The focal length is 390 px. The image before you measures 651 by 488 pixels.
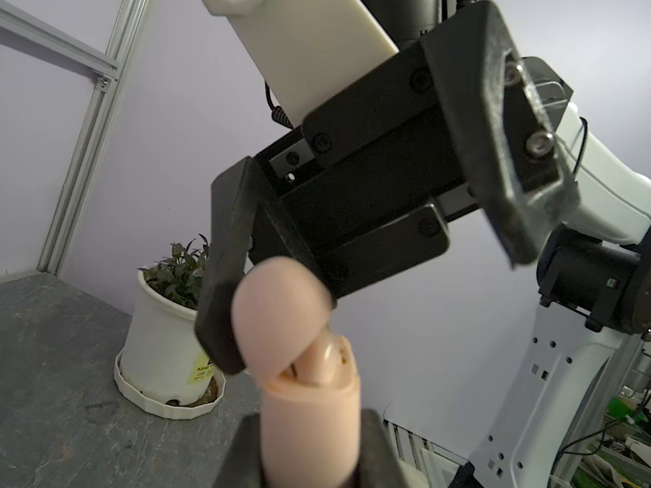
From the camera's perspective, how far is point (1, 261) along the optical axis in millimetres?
652

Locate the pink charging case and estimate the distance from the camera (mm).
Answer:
(306,444), 73 mm

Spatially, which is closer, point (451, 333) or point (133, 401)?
point (133, 401)

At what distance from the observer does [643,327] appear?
0.390m

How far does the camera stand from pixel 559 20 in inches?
26.80

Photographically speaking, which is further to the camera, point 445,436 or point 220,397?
point 445,436

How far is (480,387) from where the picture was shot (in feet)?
2.560

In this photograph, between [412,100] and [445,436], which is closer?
[412,100]

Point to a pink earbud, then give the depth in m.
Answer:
[324,355], 0.077 m

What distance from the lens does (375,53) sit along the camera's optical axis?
131 mm

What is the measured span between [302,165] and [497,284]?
26.67 inches

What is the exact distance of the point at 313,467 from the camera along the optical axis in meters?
0.073

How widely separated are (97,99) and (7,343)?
1.417ft

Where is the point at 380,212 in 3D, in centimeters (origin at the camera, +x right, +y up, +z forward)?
(2.2, 1.2, 15.7)

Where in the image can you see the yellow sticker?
(202, 373)

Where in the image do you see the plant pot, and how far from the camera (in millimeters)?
(156,347), 517 millimeters

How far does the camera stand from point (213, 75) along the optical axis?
0.720 m

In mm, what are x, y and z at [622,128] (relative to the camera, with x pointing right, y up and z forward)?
(510, 190, 700)

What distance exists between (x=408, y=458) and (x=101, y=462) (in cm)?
49.3

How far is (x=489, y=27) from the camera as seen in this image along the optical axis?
0.326 feet

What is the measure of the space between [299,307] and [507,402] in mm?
435
